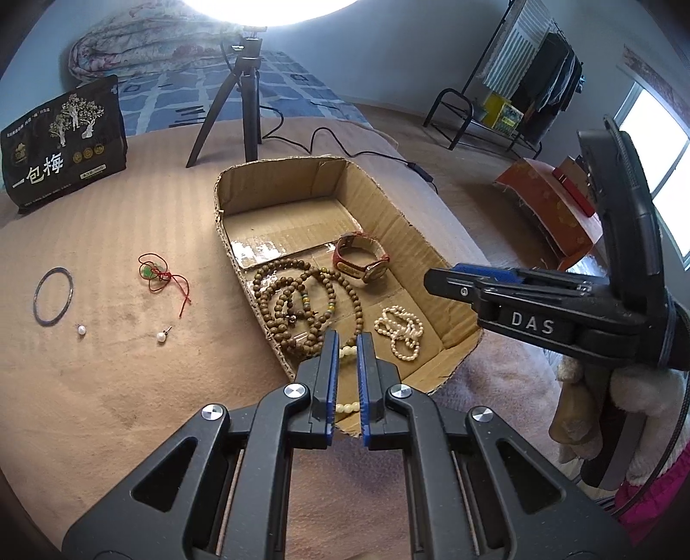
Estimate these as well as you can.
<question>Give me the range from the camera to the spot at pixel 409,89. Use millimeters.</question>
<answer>~1609 mm</answer>
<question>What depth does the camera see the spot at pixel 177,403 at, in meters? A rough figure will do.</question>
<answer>~0.16 m</answer>
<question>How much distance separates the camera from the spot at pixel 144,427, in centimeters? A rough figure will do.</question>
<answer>~14 cm</answer>
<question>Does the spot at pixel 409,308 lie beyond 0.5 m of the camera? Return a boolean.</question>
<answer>False</answer>
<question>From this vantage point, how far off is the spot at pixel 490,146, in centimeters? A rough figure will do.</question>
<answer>~210 cm</answer>
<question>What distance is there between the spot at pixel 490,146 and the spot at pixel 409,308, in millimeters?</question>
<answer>~2590 mm</answer>
